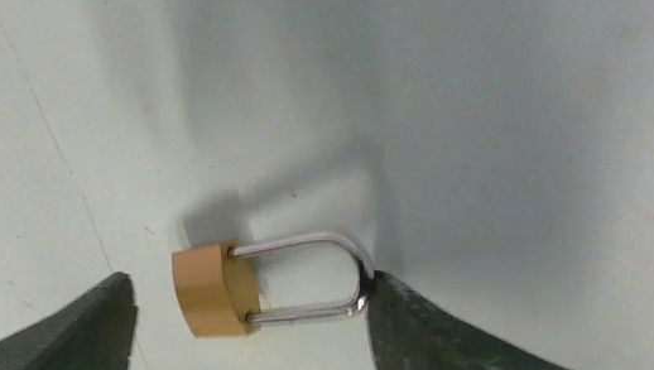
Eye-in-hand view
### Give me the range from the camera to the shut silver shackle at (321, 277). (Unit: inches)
Measured from the camera, the shut silver shackle at (321, 277) is 6.5 inches away.

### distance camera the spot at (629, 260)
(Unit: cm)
The spot at (629, 260) appears at a camera distance of 13.2 centimetres.

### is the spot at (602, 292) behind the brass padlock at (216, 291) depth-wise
no

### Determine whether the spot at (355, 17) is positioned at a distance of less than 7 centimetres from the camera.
no

